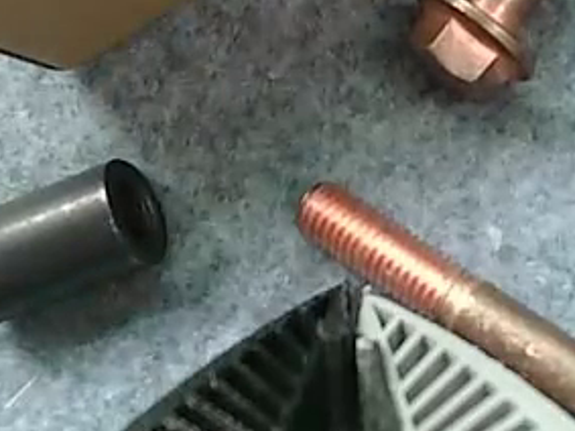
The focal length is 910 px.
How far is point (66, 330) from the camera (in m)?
0.15
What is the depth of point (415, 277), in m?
0.13
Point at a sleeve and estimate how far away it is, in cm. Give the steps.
Position in the image: (45, 244)
Endpoints: (23, 196), (62, 298)
Span in the image = √((62 − 23)² + (298 − 196)²) = 109 px
Actual span ≈ 1.7 cm
Depth = focal length × actual span / span in the image = 910 × 1.7 / 109 = 14.2 cm
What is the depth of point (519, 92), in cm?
14.1
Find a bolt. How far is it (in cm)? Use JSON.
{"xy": [531, 348], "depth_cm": 12.7}
